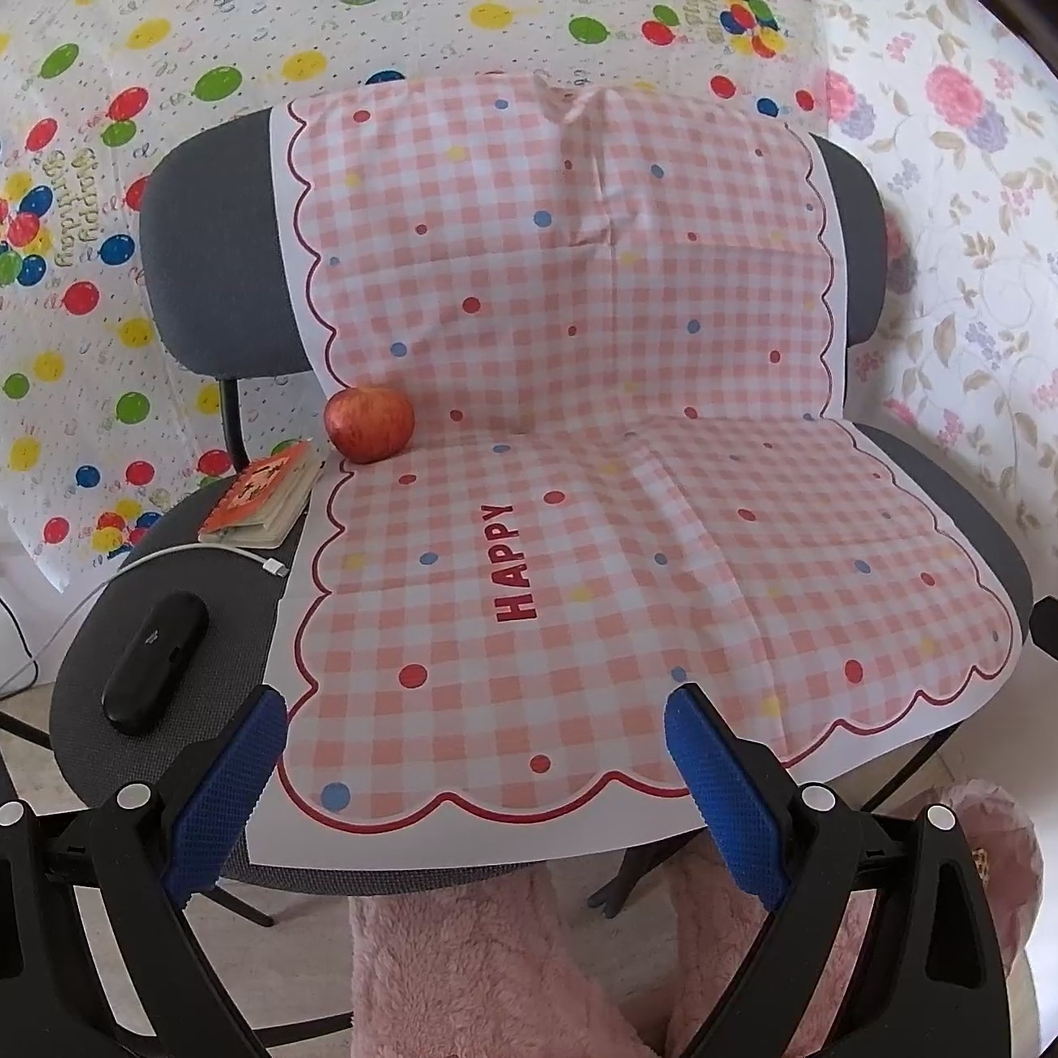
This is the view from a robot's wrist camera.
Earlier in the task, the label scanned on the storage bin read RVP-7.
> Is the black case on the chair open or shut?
Shut
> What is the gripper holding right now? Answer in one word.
Nothing
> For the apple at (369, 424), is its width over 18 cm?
nope
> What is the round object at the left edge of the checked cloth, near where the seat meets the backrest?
It is a red apple.
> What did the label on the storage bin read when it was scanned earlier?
The label on the storage bin read RVP-7.
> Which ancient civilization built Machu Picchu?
The Inca
